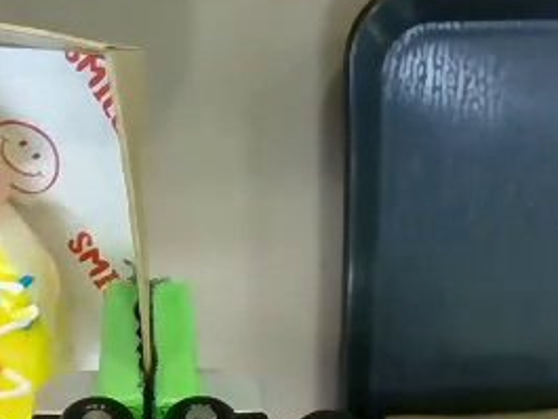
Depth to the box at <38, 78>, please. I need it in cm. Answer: 13.7 centimetres
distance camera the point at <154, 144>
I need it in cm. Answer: 31.0 centimetres
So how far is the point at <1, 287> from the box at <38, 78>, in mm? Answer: 43 millimetres
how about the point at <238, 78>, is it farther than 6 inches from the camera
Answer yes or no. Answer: Yes
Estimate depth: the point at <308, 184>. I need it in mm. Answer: 322 millimetres
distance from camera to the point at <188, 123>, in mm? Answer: 309 millimetres
